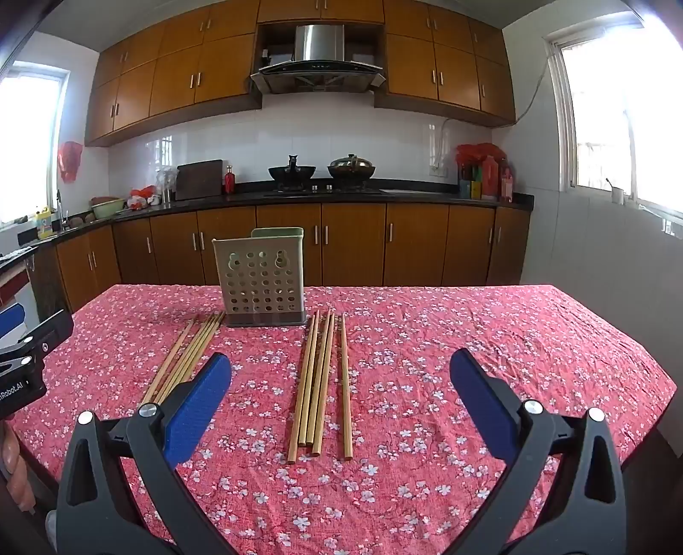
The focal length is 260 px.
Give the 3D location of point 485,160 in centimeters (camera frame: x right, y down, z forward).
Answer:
(111.6, -90.0, 167.0)

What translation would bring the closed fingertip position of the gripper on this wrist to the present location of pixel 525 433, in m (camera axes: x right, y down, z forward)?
(0.052, 0.008, -0.078)

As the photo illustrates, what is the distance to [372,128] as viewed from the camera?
6.071 ft

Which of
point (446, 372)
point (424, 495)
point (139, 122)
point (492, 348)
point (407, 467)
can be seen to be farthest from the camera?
point (139, 122)

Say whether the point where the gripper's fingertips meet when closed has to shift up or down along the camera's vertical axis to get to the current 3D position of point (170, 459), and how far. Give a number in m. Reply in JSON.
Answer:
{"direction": "down", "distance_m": 0.017}

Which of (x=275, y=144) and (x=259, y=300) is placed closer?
(x=259, y=300)

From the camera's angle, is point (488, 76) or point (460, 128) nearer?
point (488, 76)

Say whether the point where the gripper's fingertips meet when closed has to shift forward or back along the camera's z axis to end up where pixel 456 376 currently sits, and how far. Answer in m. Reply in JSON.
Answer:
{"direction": "back", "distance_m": 0.030}

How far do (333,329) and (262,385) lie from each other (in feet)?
0.483

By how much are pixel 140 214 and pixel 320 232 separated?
1.243m

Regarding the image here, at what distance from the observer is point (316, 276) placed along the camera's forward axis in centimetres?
162.0

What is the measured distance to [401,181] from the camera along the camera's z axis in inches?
79.15

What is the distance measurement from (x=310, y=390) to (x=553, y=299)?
0.613 meters

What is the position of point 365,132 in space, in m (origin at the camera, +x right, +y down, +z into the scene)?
(0.191, -1.140, 1.857)

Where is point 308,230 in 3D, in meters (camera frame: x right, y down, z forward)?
(-0.187, -0.274, 1.514)

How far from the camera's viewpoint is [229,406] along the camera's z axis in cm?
24.2

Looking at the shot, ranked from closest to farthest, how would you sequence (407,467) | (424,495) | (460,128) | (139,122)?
(424,495) → (407,467) → (139,122) → (460,128)

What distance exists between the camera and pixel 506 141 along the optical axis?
1.725 metres

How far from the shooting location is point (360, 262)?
5.294 feet

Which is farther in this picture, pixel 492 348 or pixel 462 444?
pixel 492 348

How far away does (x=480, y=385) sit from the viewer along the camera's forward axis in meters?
0.079

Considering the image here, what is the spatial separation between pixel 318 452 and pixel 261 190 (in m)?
1.998

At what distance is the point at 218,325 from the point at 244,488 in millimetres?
286

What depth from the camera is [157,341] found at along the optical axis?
1.102ft

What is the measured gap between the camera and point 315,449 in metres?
0.197

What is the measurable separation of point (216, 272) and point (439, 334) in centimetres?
149.6

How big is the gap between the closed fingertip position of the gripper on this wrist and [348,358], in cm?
21.8
